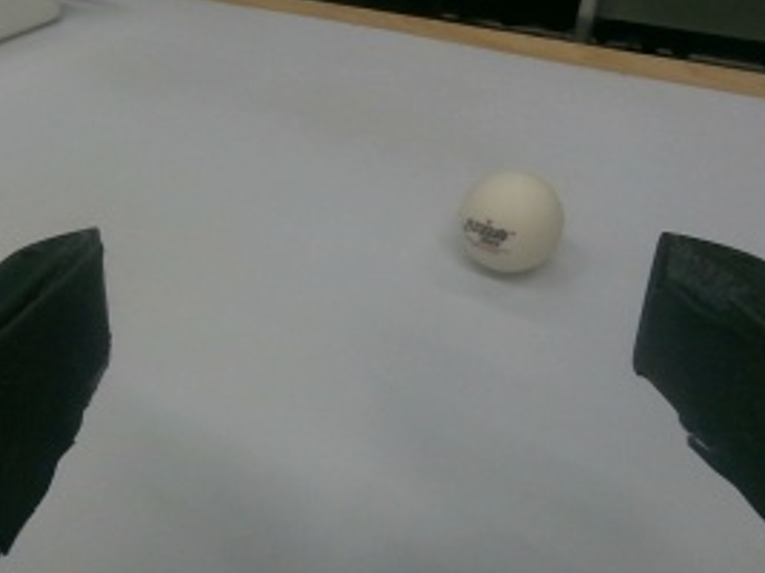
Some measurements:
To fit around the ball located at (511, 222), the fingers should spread 3.8cm.
